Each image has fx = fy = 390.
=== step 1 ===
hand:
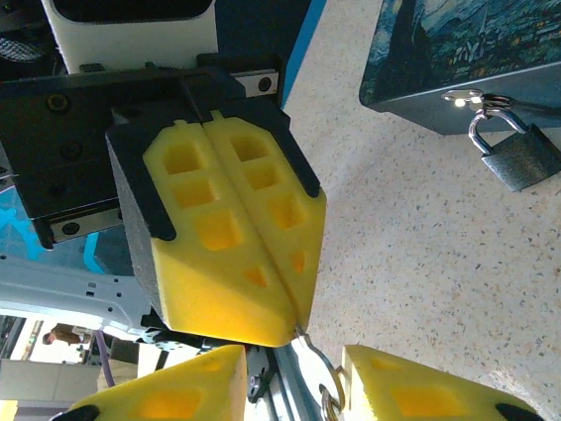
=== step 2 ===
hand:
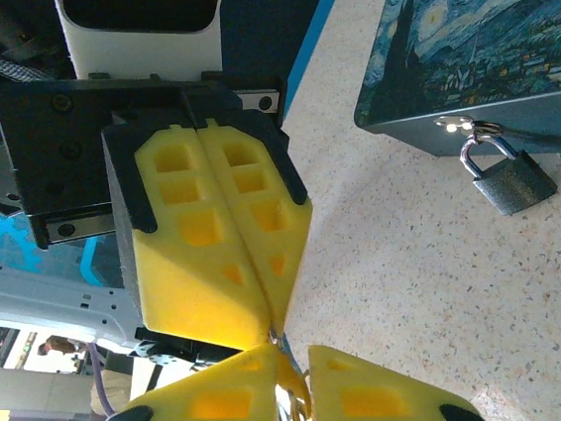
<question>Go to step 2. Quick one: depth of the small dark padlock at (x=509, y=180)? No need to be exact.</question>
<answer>Roughly 21 cm.</answer>
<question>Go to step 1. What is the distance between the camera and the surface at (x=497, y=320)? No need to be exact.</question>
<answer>Roughly 22 cm.</answer>
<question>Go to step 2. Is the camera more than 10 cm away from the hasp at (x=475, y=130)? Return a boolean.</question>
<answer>true</answer>
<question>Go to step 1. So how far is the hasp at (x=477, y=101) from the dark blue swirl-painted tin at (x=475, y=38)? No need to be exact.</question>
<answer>My estimate is 3 cm.</answer>
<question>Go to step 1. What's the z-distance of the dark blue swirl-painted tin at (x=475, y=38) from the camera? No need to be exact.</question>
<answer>It's 19 cm away.</answer>
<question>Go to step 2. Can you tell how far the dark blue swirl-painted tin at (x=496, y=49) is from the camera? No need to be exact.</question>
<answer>17 cm, roughly.</answer>
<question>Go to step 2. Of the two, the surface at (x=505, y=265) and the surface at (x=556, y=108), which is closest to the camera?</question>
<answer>The surface at (x=556, y=108) is nearer.</answer>
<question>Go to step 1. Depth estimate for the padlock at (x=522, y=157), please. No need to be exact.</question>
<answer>It's about 20 cm away.</answer>
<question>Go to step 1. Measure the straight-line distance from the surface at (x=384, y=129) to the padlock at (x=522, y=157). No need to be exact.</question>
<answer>That's roughly 17 cm.</answer>
